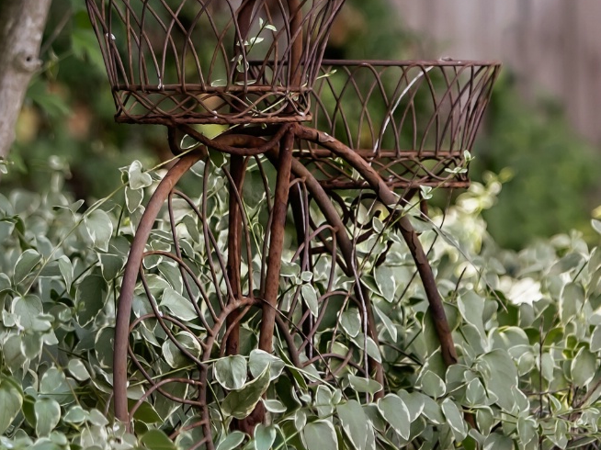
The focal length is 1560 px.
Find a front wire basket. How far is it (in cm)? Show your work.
Pixel: (212, 53)
Edges: (103, 55), (323, 50)
Size in pixels = sqrt((323 - 103)^2 + (55 - 50)^2) = 220 px
True size: about 19.6 cm
Distance from the camera = focal length * true size / size in pixels = 1560 * 19.6 / 220 = 139.0 cm
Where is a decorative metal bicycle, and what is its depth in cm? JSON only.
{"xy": [289, 179], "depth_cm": 146.1}
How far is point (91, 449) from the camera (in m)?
1.276
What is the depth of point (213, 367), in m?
1.375
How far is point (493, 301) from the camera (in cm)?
170.1
